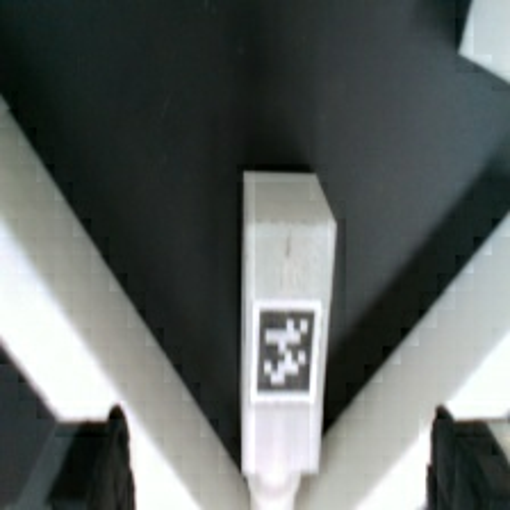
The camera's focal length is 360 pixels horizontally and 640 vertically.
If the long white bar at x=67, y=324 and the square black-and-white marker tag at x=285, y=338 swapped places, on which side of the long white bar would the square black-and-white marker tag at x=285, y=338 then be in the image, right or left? left
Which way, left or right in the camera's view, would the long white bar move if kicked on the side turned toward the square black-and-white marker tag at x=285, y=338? left
